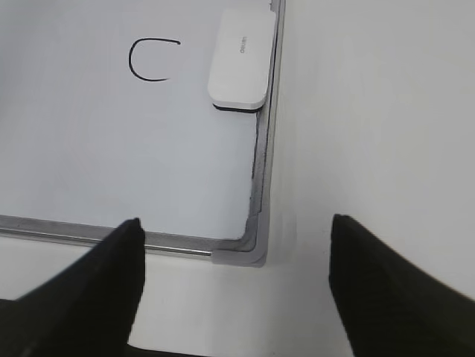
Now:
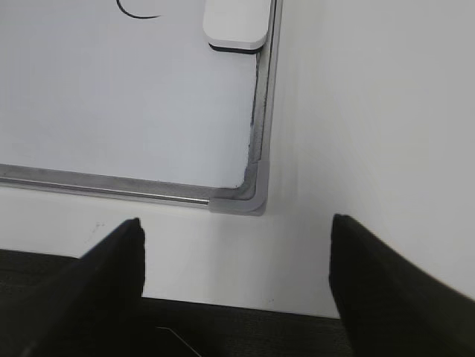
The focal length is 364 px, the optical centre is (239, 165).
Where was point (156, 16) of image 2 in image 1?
[165, 79]
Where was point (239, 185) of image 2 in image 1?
[240, 237]
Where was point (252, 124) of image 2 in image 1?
[252, 178]
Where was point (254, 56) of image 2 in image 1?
[255, 115]
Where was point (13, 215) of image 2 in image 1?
[24, 267]
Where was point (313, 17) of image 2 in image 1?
[309, 79]
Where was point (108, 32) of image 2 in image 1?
[120, 93]
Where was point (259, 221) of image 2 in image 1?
[260, 273]
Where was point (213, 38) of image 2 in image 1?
[216, 99]
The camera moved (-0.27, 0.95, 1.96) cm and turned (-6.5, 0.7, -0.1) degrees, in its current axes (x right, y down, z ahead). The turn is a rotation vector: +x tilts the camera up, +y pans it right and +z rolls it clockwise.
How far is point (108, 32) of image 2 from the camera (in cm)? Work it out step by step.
Match in image 1: (120, 93)
Lens distortion: small
Corrected for the turn = (120, 93) rotated by (6.5, -0.7, 0.1) degrees = (112, 48)
Disparity in y = 48 - 32 = 16 px
Pixels from centre = 48 - 165 = -117 px
Depth = (focal length · move down - pixels from centre · move ahead) / disparity = (364 · 0.95 - (-117) · 1.96) / 16 = (345.8 - (-229.32)) / 16 = 575.12 / 16 = 35.9 cm
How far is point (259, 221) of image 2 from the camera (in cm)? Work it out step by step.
Match in image 1: (260, 273)
Lens distortion: small
Corrected for the turn = (260, 273) rotated by (6.5, -0.7, 0.1) degrees = (255, 229)
Disparity in y = 229 - 221 = 8 px, too small to triangulate
Depth by eye ≈ 30.8 cm
